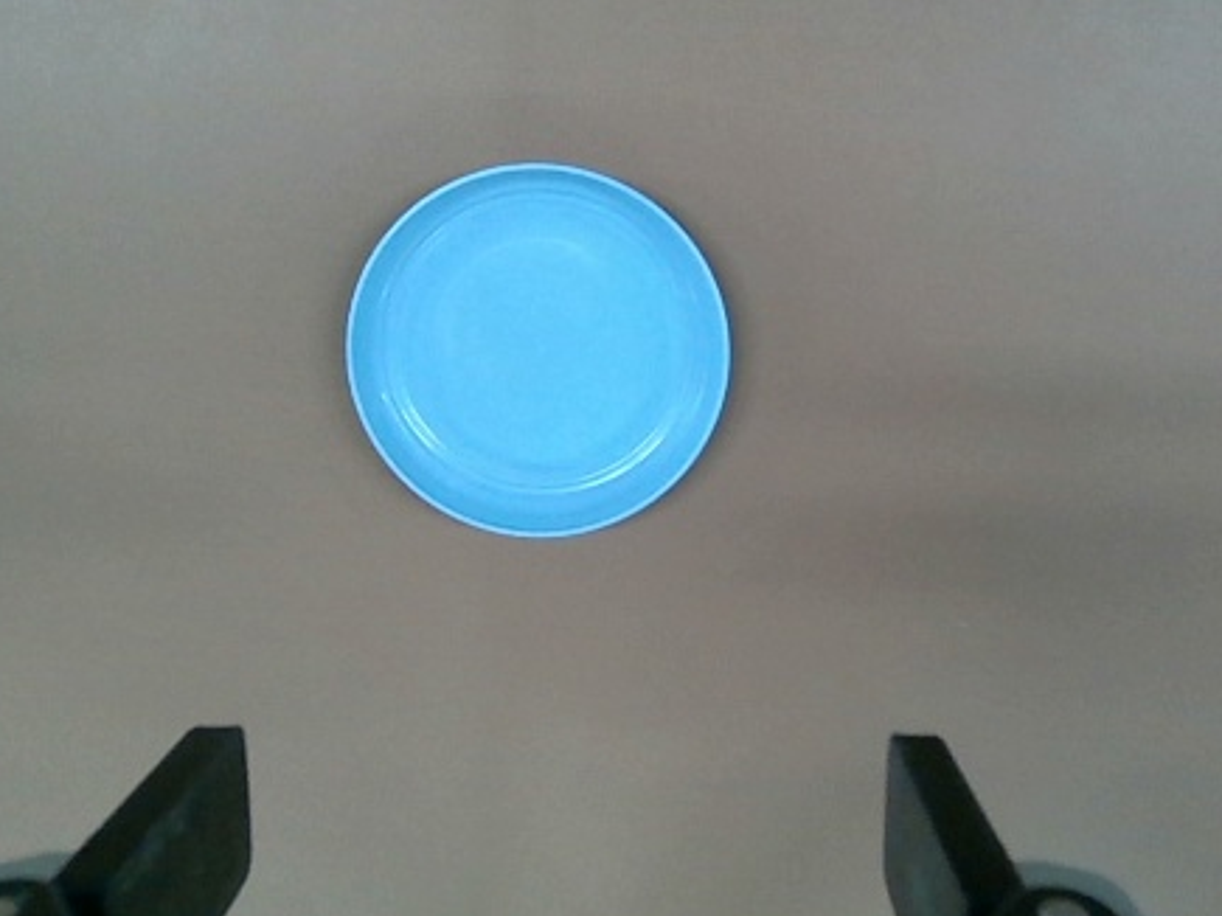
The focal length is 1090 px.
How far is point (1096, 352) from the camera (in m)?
0.591
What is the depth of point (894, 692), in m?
0.629
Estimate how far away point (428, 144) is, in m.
0.566
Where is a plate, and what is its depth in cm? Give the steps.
Location: (540, 330)
Endpoints: (346, 349), (728, 349)
Apparent size = 728 - 346 = 382 px
True size ≈ 19.9 cm
Depth = focal length · true size / apparent size = 1090 · 19.9 / 382 = 56.8 cm
